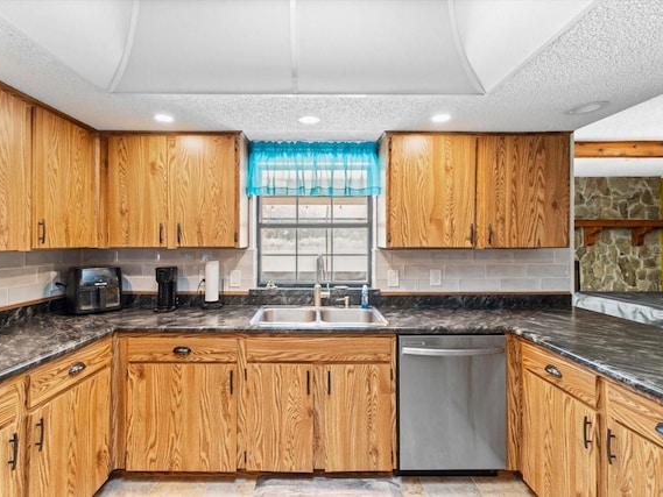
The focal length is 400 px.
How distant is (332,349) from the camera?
7.40 feet

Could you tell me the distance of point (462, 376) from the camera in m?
2.26

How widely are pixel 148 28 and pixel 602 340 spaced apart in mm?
2542

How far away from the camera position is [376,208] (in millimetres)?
3041

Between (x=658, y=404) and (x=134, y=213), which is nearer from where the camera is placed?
(x=658, y=404)

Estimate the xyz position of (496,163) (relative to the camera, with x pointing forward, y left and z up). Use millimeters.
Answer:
(2669, -1077, 555)

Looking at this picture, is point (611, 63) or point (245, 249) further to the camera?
point (245, 249)

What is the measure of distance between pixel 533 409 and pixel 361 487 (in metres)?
1.00

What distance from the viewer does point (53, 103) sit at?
6.80ft

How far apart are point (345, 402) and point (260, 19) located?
199 centimetres

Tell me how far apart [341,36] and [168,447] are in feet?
7.57

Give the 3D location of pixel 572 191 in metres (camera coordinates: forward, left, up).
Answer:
(2.77, -1.62, 0.38)

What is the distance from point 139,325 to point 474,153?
2315 mm

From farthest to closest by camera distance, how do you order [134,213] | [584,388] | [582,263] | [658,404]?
[582,263] > [134,213] > [584,388] > [658,404]

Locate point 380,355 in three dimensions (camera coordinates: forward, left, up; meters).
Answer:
(2.27, -0.27, -0.60)

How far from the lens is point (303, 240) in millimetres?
3190

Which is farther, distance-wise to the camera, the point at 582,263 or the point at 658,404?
the point at 582,263

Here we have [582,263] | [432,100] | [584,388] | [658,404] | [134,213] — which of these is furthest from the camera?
[582,263]

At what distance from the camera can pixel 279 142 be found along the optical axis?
2903mm

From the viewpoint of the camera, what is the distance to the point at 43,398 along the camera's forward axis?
161cm

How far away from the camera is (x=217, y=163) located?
2644 mm

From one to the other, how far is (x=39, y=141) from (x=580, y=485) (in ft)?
9.90

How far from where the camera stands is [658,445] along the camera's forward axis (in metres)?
1.32
